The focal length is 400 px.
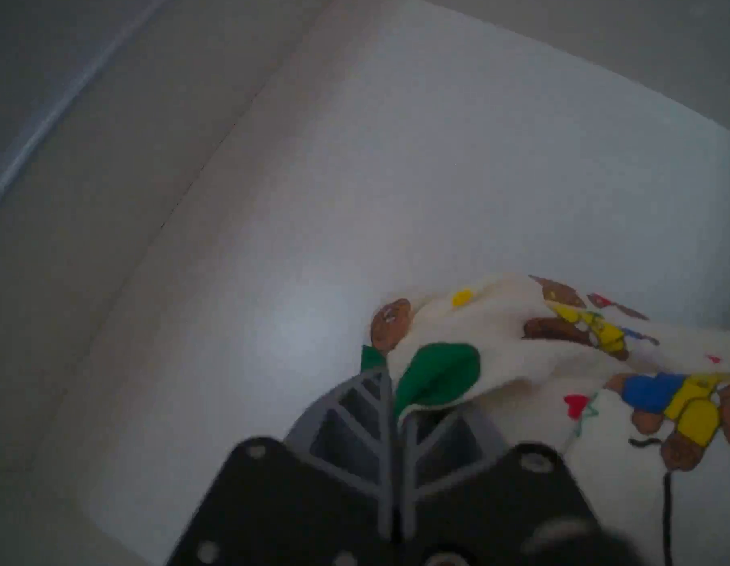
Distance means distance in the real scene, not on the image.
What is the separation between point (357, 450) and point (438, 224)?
1.563ft

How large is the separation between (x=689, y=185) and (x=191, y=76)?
30.28 inches

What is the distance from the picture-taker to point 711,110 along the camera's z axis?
1.925ft

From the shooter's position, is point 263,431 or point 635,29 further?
point 635,29

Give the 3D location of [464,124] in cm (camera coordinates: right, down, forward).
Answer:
(15.6, -25.0, 59.2)

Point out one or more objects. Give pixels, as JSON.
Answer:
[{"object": "fabric", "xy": [665, 396]}]

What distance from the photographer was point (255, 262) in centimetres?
53.5

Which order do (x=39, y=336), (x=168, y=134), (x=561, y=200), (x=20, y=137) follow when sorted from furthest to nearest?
1. (x=561, y=200)
2. (x=168, y=134)
3. (x=39, y=336)
4. (x=20, y=137)

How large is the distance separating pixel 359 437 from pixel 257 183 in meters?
0.54

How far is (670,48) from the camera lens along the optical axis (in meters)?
0.53

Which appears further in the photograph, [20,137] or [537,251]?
[537,251]

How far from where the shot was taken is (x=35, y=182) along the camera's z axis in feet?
1.17

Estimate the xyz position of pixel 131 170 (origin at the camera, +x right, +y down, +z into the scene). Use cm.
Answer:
(-29.2, -13.8, 47.0)

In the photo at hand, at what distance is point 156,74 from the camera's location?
435 mm

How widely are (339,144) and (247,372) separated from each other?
353 mm

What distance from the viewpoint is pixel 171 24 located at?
1.362 ft

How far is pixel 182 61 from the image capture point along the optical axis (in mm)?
460

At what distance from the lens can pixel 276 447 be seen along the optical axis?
3.24 inches
